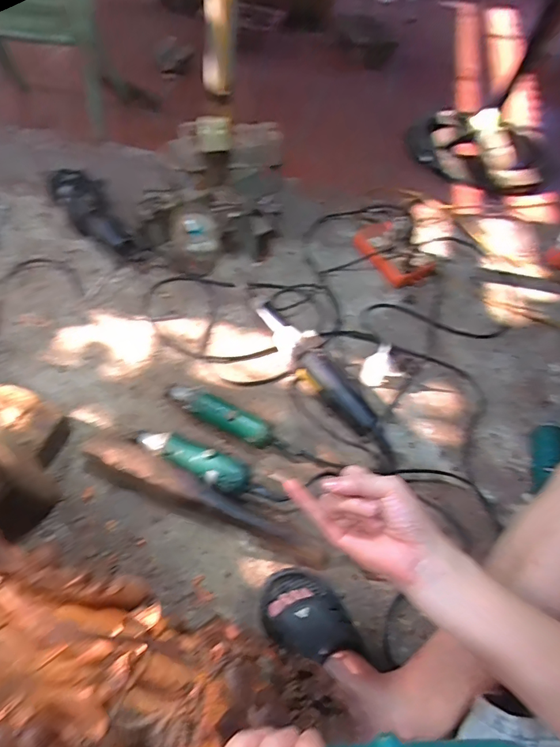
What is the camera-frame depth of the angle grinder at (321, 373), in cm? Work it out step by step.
Edges: (263, 302), (383, 445)
Physical size across the view ≈ 34.7 cm
Size in the image = √((383 - 263)² + (445 - 302)²) = 187 px
Focal length ≈ 440 px
Distance from the camera = focal length · physical size / size in the image = 440 · 34.7 / 187 = 81.6 cm
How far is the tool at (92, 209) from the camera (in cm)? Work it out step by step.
Edges: (60, 168), (129, 260)
Physical size across the view ≈ 26.0 cm
Size in the image = √((129 - 60)² + (260 - 168)²) = 115 px
Distance from the camera = focal length · physical size / size in the image = 440 · 26.0 / 115 = 99.5 cm
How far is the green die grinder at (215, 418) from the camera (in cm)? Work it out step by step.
Edges: (169, 389), (274, 441)
Physical size across the view ≈ 19.9 cm
Size in the image = √((274 - 169)² + (441 - 389)²) = 117 px
Distance from the camera = focal length · physical size / size in the image = 440 · 19.9 / 117 = 74.8 cm
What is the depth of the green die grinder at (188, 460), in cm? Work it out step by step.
Edges: (138, 434), (249, 489)
Physical size across the view ≈ 19.7 cm
Size in the image = √((249 - 138)² + (489 - 434)²) = 124 px
Distance from the camera = focal length · physical size / size in the image = 440 · 19.7 / 124 = 69.9 cm
